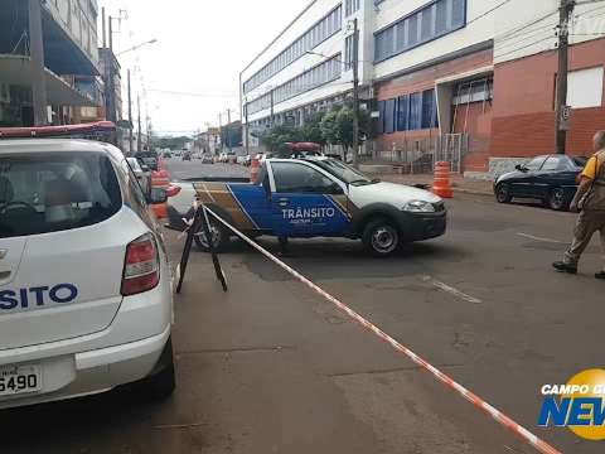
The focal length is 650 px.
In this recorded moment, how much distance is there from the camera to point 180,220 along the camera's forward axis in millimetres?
10838

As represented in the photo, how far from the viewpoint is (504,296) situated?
735cm

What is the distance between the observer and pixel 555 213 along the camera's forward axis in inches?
663

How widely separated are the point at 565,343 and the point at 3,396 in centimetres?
444

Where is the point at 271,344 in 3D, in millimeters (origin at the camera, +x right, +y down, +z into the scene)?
(-266, 1009, 5564)

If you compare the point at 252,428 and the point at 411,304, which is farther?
the point at 411,304

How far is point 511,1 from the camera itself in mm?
31165

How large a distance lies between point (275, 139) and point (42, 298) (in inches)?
2331

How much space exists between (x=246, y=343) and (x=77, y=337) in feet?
7.50

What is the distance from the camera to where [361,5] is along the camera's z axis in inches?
2052

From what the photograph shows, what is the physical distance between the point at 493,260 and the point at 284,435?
6526 millimetres

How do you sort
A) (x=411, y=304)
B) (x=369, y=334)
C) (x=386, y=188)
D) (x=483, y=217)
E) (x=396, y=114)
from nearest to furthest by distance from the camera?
(x=369, y=334), (x=411, y=304), (x=386, y=188), (x=483, y=217), (x=396, y=114)

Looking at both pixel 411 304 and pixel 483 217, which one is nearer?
pixel 411 304

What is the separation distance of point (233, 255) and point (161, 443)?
6458mm

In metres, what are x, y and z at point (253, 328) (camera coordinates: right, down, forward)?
(-0.45, 0.95, 6.06)

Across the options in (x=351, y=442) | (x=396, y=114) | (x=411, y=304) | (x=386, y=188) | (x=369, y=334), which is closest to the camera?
(x=351, y=442)

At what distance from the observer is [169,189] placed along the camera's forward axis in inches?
412

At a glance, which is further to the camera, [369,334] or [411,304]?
[411,304]

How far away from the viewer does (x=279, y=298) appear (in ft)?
23.9

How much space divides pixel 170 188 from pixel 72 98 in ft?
69.2

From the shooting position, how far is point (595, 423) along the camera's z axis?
12.9 feet

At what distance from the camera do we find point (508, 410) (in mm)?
4214

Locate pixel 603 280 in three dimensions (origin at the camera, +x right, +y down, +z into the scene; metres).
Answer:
(3.69, 0.66, 8.17)
